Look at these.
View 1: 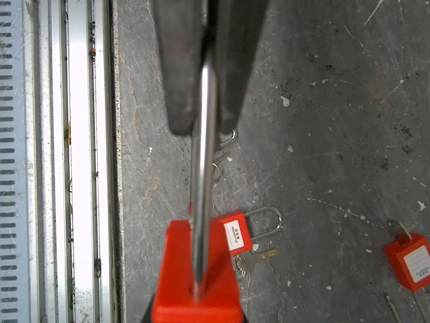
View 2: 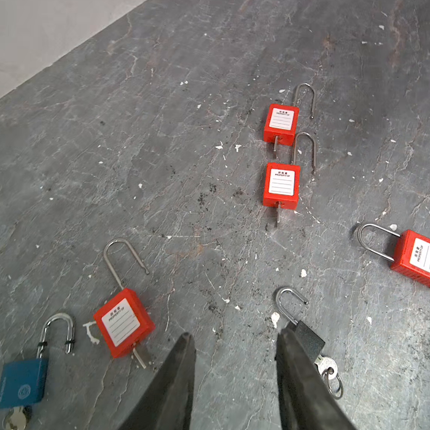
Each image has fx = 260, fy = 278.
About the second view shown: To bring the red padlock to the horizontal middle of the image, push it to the right.
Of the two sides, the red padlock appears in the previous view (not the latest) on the right.
